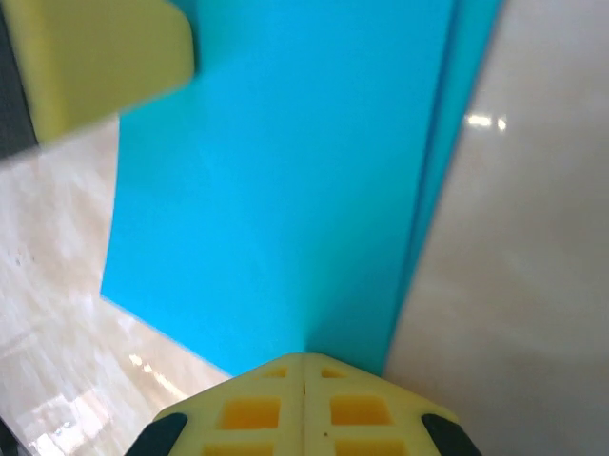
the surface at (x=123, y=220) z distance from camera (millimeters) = 122
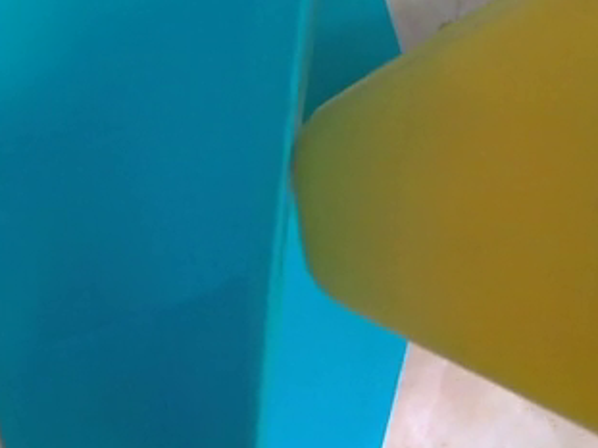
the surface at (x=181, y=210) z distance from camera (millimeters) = 107
